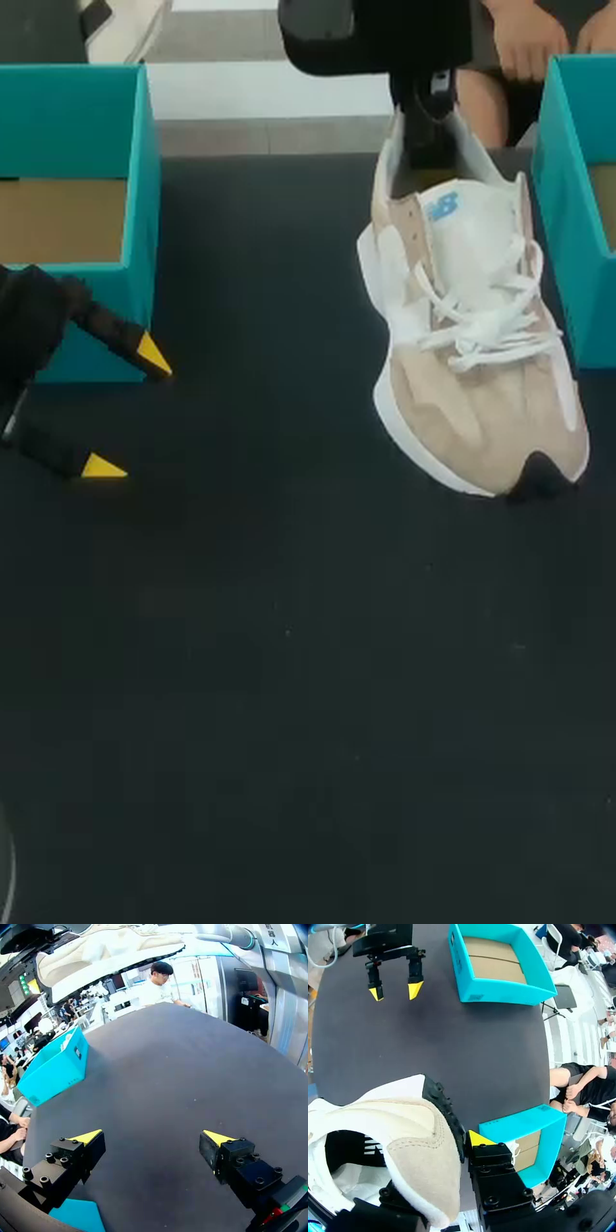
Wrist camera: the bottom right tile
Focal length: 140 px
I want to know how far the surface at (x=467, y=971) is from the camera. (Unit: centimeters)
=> It's about 26.1 cm away.
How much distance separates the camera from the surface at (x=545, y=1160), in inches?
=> It's roughly 18.0 in from the lens.
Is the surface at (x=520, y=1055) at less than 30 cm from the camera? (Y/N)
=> N
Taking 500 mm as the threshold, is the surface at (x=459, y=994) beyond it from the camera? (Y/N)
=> N
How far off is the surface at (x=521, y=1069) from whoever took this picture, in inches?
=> It's 17.8 in away.
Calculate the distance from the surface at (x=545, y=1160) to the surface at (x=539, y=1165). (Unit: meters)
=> About 0.072 m, straight-line.
